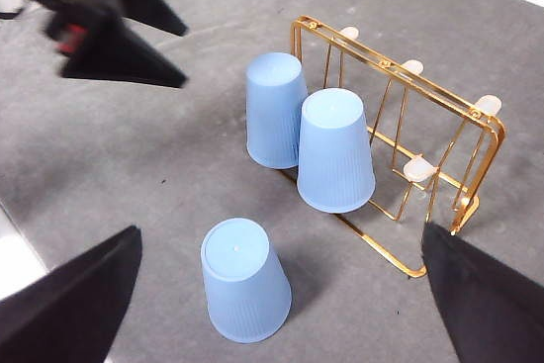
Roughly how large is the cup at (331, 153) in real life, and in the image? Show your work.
Real span ≈ 12.3 cm
Opposite edges: (322, 90), (340, 211)
Span in the image = sqrt((340 - 322)^2 + (211 - 90)^2) = 122 px
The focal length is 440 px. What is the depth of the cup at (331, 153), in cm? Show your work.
Distance = focal length * real span / span in the image = 440 * 12.3 / 122 = 44.4 cm
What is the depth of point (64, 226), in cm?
51.1
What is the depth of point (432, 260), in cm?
11.4
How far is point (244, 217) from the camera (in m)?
0.506
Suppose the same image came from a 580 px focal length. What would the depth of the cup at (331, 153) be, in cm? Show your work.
Distance = focal length * real span / span in the image = 580 * 12.3 / 122 = 58.5 cm
